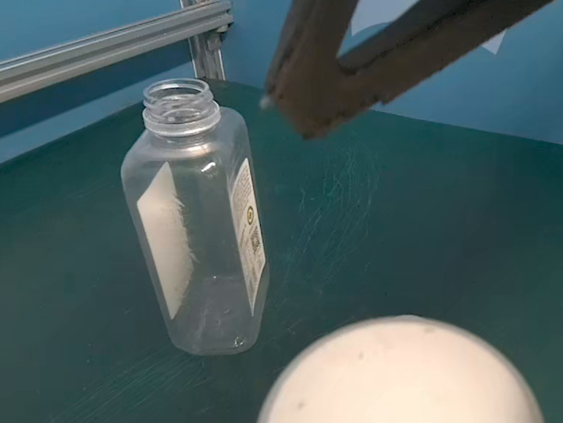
Input: whats closer to the camera the spot at (7, 171) or the spot at (192, 134)
Output: The spot at (192, 134)
Input: Estimate the distance between the camera and the spot at (127, 105). Use metres.
Output: 0.734 meters
Input: Estimate the camera's range to the spot at (113, 133). Use metres.
Output: 0.642 meters
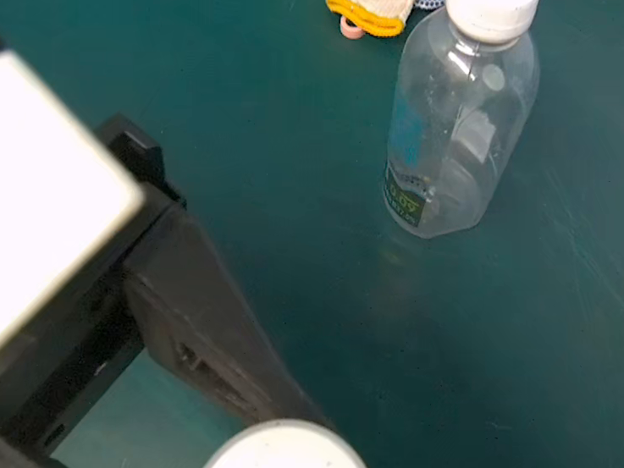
Input: whats closer to the camera the spot at (434, 328) or the spot at (30, 256)
Output: The spot at (30, 256)
Input: Estimate the distance between the camera and the spot at (453, 376). Use metres.
Output: 0.335 meters
Input: Estimate the camera's range to the spot at (620, 362). Use metres.
Output: 0.340 meters
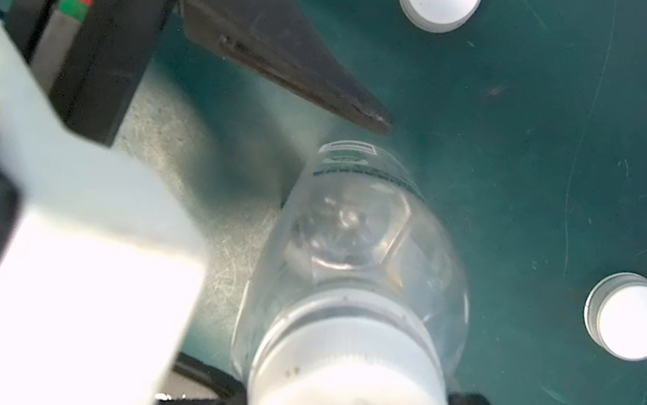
Input: whats closer to the camera the spot at (455, 11) or the spot at (626, 371)
Output: The spot at (455, 11)
Input: Estimate the distance between the camera and the spot at (396, 314). Use metres.
Output: 0.097 meters
Input: Estimate the camera's range to the spot at (539, 138). Use metres.
Output: 0.245 meters
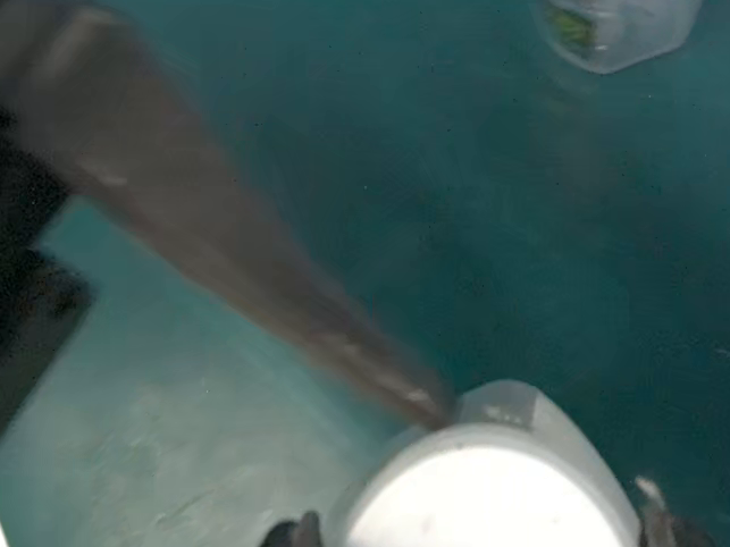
Input: whats closer to the camera the spot at (157, 136) or the spot at (47, 508)
Output: The spot at (157, 136)
Input: Estimate the distance between the camera and the spot at (362, 123). Use metres.
Output: 0.339 meters
Input: Estimate the camera's range to the spot at (173, 418). Use metres.
Output: 0.322 meters
